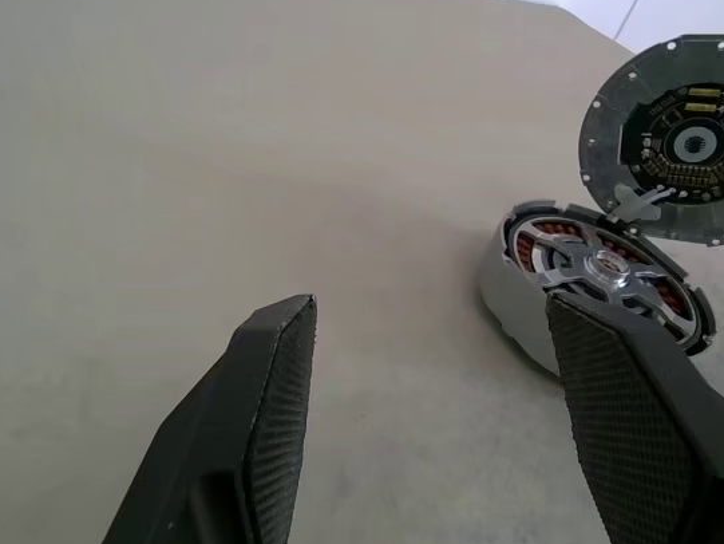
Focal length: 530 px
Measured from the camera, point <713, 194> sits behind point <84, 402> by 2.4 in.
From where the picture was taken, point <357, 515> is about 5.9 in away.
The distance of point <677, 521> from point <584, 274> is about 6.3 in.
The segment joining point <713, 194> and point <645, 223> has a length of 1.1 in.
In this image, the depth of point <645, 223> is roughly 9.1 in.
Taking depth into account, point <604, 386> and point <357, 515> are 3.7 in apart.
